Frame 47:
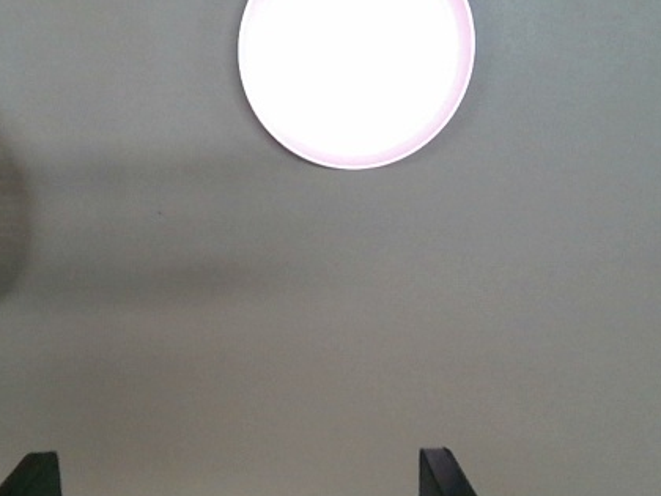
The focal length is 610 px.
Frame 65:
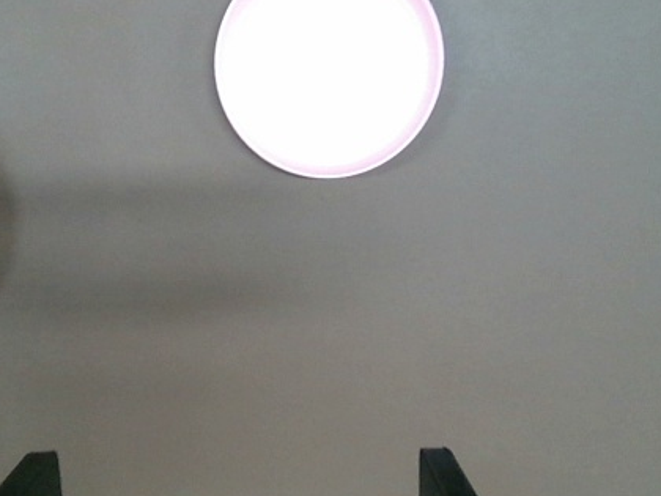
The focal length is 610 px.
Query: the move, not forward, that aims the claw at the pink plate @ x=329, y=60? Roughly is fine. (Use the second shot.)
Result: right 6 centimeters and up 17 centimeters
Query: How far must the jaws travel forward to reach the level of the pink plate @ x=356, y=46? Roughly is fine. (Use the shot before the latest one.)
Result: approx. 38 centimeters
